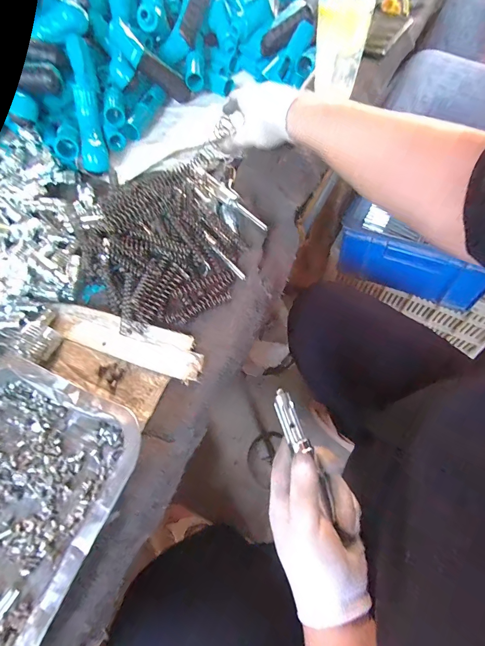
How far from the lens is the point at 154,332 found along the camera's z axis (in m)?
0.333

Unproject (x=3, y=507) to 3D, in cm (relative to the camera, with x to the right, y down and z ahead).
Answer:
(-19.5, 15.1, 26.0)

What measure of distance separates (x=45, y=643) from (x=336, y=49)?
704mm

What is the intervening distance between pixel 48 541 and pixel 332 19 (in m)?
0.661

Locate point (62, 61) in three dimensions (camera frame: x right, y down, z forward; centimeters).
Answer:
(-30.0, -43.7, 53.1)

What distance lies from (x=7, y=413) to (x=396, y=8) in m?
1.016

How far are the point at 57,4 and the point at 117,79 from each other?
0.129 m

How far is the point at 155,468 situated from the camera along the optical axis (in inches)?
10.92

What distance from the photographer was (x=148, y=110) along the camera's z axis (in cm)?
55.5

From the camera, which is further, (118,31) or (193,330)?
(118,31)

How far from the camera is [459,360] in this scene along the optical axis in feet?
1.538

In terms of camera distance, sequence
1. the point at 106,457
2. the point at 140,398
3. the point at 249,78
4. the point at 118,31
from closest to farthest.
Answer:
the point at 106,457, the point at 140,398, the point at 118,31, the point at 249,78

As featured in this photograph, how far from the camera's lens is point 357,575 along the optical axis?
25.4 cm

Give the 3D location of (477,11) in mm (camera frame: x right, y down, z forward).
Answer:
(954, -1264, 1293)

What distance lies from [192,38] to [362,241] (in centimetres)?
49.8

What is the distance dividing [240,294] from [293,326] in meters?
0.251

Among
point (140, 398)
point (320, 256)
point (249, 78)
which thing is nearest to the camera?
point (140, 398)

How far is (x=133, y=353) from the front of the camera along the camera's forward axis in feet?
1.070

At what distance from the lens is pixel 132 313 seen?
0.338 meters

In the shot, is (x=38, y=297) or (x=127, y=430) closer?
(x=127, y=430)

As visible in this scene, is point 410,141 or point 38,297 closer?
point 410,141

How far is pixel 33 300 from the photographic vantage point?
13.92 inches

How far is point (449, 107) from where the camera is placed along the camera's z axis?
90.0cm
